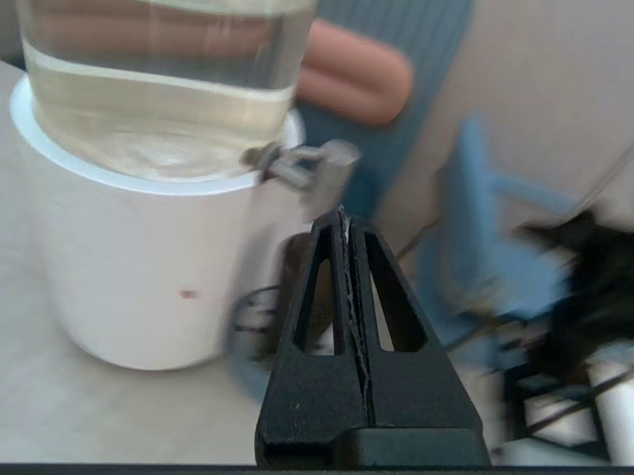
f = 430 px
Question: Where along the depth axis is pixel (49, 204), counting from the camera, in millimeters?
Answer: around 323 mm

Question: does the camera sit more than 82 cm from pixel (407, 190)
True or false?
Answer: true

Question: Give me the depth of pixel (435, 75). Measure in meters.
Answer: around 1.191 m

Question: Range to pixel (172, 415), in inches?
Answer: around 16.8 in

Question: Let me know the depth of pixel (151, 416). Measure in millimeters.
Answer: around 421 mm

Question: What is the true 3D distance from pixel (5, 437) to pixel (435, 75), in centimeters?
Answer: around 118.8 cm

